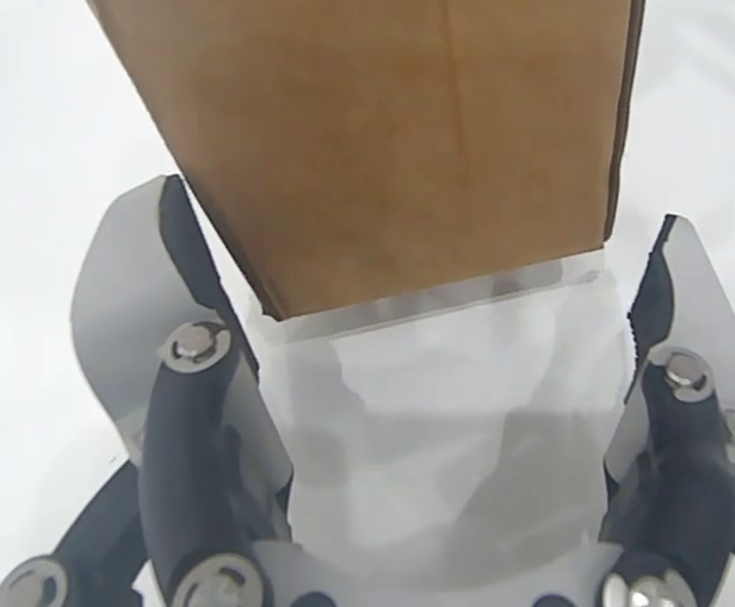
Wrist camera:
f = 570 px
Query: So how far away from us is the carton located at x=417, y=82 in this picture? Answer in cm. Round it.
Result: Looking through the camera, the carton located at x=417, y=82 is about 10 cm away.
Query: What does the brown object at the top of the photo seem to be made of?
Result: Brown cardboard
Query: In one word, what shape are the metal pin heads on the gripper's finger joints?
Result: Round
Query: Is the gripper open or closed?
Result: The gripper is open, with a wide gap between its fingers.
